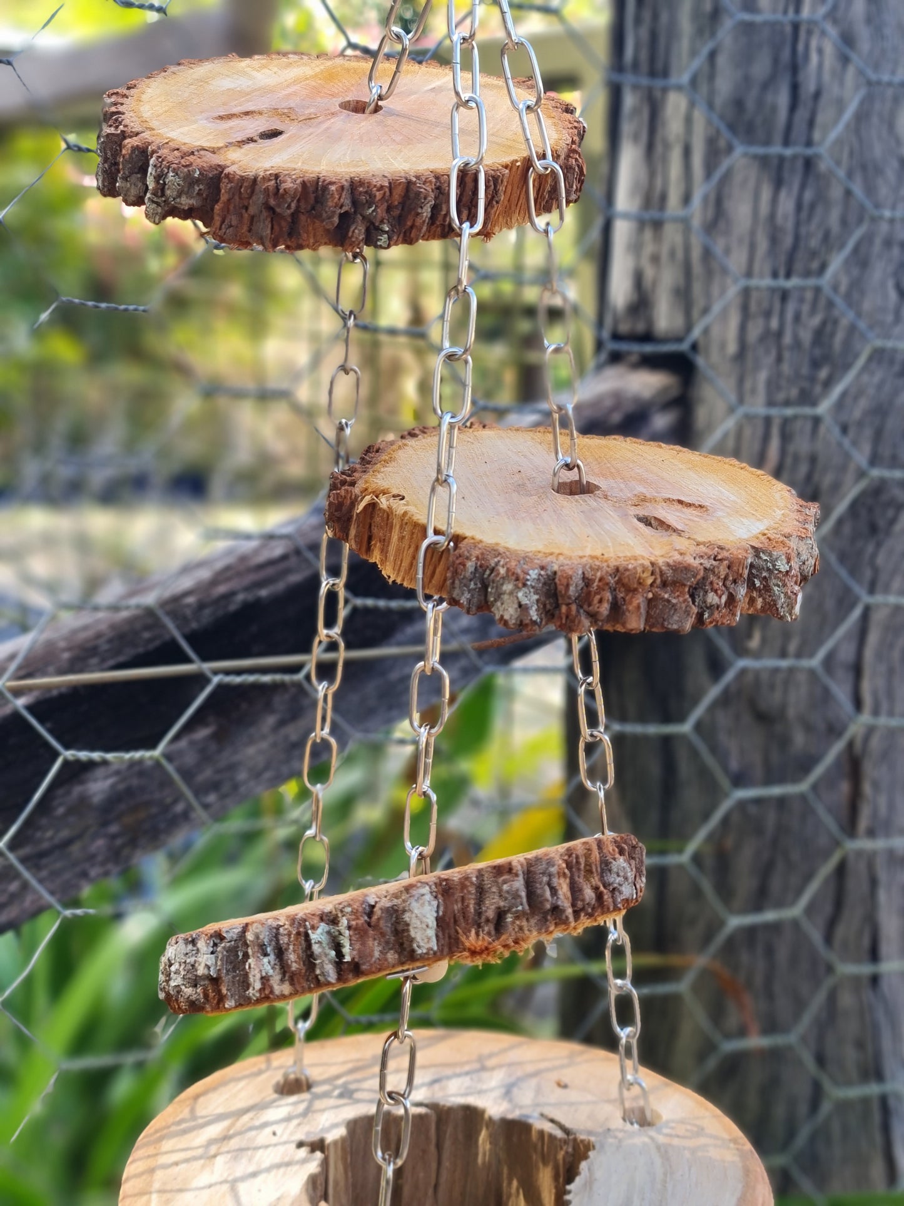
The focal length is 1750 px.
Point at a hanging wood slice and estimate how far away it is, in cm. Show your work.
Pixel: (587, 539)
Opposite edges: (327, 503), (815, 557)
Size in the image = sqrt((815 - 327)**2 + (557 - 503)**2) = 491 px
True size ~ 14.0 cm
Distance from the camera = focal length * true size / size in the image = 1750 * 14.0 / 491 = 49.9 cm
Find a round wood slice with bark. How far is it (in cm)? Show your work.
Pixel: (318, 152)
Opposite edges: (98, 141), (582, 163)
Size in the image = sqrt((582 - 98)**2 + (163 - 141)**2) = 484 px
True size ~ 14.4 cm
Distance from the camera = focal length * true size / size in the image = 1750 * 14.4 / 484 = 52.1 cm
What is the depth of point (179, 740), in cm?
73.3
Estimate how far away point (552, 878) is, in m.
0.48
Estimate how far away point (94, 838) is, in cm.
71.2
